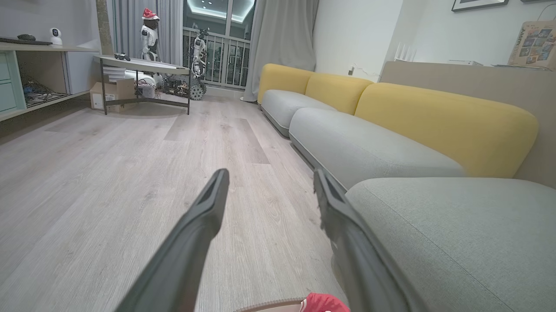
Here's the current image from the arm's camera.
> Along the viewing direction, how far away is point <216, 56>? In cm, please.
352.1 centimeters
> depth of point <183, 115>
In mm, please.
2159 millimeters
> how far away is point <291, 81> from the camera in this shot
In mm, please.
2859 millimeters
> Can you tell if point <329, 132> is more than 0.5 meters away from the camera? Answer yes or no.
yes
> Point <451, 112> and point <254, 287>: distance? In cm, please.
133.4 centimeters
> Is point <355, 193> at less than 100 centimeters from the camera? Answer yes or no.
yes
